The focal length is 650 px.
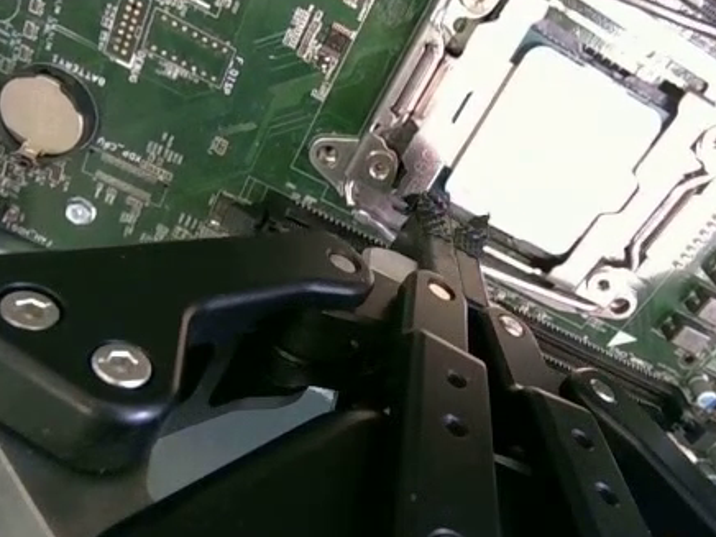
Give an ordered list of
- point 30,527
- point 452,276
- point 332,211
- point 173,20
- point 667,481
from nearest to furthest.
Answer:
1. point 30,527
2. point 667,481
3. point 452,276
4. point 173,20
5. point 332,211

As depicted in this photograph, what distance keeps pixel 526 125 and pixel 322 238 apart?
0.066 meters

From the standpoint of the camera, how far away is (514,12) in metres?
0.143

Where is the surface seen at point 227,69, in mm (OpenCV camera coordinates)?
(-31, -48, 159)

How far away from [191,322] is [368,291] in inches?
1.42

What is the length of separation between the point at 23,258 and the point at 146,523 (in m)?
0.038

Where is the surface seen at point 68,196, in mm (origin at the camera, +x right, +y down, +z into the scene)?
(-78, -19, 178)

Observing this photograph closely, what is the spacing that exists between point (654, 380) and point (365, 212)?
10.4 cm

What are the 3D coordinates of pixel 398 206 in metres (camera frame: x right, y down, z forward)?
(0.010, -0.016, 0.168)

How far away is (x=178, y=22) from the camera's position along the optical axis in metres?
0.155

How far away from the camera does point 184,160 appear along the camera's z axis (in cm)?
17.1

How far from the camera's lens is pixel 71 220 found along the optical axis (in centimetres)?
17.9

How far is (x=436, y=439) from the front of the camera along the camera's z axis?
3.04 inches

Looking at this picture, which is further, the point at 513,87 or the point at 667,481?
the point at 513,87

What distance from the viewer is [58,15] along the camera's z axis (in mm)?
156

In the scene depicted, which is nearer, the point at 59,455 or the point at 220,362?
the point at 59,455

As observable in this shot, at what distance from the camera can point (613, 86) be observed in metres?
0.148

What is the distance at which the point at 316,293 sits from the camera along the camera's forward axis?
104 mm

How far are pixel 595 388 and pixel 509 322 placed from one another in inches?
0.79

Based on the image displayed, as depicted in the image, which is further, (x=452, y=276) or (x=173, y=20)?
(x=173, y=20)

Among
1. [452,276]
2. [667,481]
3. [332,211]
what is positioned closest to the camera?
[667,481]

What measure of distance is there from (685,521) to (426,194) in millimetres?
95

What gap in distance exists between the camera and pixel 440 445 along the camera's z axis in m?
0.076
